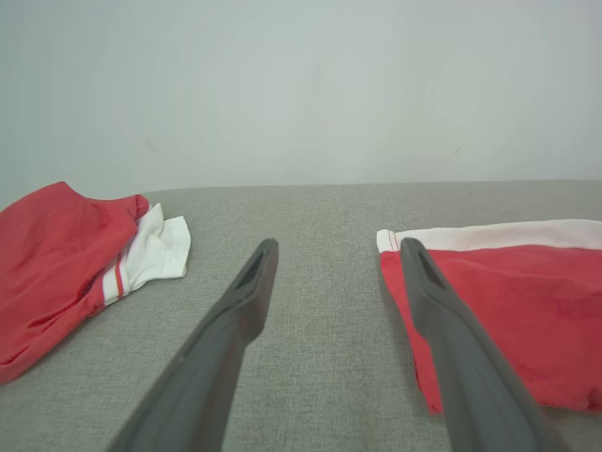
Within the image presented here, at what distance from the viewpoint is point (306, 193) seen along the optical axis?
40.4 centimetres

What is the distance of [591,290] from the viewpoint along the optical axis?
0.571ft

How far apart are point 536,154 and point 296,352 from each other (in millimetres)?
630

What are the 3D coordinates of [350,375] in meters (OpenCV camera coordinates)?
(0.031, 0.095, 0.183)

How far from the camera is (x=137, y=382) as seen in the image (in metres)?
0.200

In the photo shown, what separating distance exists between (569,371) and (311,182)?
0.522m

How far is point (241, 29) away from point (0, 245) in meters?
0.444

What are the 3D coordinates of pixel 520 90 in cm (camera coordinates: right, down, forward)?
(39.4, -24.7, 50.3)

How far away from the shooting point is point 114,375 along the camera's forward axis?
0.678ft

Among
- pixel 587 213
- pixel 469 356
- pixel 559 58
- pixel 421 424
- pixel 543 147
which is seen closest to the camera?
pixel 469 356

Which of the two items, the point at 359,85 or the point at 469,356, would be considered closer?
the point at 469,356

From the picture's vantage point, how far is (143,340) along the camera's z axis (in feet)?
0.744

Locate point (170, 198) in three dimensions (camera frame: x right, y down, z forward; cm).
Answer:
(-18.4, -3.8, 44.9)

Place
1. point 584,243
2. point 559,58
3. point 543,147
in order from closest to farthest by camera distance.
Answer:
point 584,243 → point 559,58 → point 543,147

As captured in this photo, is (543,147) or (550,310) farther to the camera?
(543,147)

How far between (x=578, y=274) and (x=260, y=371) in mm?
245

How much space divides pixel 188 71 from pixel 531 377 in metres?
0.624

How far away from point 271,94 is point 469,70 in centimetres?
35.0

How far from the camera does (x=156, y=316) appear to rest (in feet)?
0.800

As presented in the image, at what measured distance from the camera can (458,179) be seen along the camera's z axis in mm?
590

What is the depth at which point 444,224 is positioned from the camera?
30.4 centimetres

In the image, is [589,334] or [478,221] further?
[478,221]

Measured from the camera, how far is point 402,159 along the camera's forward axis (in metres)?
0.584
